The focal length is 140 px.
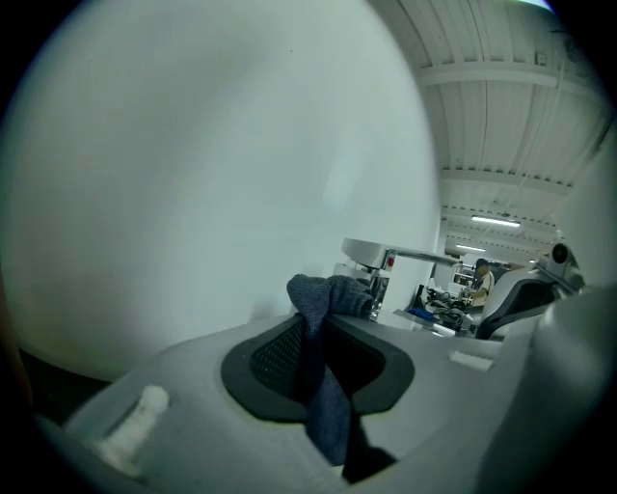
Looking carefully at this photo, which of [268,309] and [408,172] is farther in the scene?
[408,172]

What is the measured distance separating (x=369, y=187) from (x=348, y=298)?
211 mm

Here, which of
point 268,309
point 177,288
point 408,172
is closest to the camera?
point 177,288

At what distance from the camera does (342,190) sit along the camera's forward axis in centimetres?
18.9

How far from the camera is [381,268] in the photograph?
0.344 feet

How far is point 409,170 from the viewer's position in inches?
16.14

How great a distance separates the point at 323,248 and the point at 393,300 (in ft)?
1.690

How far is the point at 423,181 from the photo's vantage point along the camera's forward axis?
0.641 m

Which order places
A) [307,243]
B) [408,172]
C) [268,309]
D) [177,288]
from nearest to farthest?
[177,288]
[268,309]
[307,243]
[408,172]

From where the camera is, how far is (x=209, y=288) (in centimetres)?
9.9

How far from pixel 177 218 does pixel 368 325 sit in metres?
0.145

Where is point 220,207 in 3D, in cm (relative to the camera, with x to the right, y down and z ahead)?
(-6.6, -2.8, 9.6)

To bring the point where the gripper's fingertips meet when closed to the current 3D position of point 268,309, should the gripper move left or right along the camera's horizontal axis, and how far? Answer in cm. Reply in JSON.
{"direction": "left", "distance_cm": 5.0}

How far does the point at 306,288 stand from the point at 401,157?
464 millimetres

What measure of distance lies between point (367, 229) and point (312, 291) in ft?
0.635

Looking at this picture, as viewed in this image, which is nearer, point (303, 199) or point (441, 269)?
point (303, 199)

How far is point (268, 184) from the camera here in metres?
0.119

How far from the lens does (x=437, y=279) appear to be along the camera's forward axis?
2.741 metres

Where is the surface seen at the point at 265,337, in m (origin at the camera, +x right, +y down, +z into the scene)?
(-0.025, 0.053, 0.073)

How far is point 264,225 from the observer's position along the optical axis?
0.124 metres

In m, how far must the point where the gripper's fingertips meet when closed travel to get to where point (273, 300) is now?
0.056

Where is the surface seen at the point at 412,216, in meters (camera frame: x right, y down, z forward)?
(0.406, -0.113, 0.502)

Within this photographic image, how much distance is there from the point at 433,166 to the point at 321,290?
1.655 meters

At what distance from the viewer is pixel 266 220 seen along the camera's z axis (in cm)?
12.4

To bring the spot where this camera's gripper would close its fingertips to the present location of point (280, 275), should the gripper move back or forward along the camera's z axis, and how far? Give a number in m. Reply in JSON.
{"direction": "forward", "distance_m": 0.034}

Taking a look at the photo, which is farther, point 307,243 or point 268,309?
point 307,243

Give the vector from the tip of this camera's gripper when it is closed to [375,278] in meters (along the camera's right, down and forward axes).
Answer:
(0.046, -0.026, 0.002)
